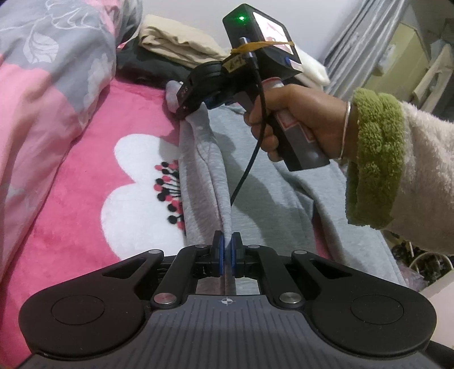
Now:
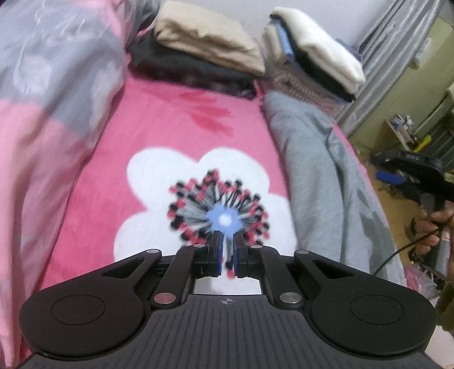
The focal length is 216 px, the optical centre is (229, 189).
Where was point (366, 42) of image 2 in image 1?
[331, 54]
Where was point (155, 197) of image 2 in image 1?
[142, 172]
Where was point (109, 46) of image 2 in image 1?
[106, 39]
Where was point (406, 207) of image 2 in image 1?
hidden
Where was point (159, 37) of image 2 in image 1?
[144, 42]
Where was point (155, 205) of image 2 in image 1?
[142, 178]
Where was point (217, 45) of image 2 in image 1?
[194, 51]
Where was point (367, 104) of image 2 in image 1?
hidden
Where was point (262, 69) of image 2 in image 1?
hidden
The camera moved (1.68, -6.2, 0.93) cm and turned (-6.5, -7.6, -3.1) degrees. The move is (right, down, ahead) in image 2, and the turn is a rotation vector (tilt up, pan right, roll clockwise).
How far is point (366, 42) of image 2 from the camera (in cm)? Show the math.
Match in image 1: (331, 54)
Lens distortion: too large to triangulate
Estimated depth: about 103.3 cm
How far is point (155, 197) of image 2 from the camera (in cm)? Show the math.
Match in image 1: (142, 172)
Lens distortion: too large to triangulate
Estimated depth: about 23.8 cm
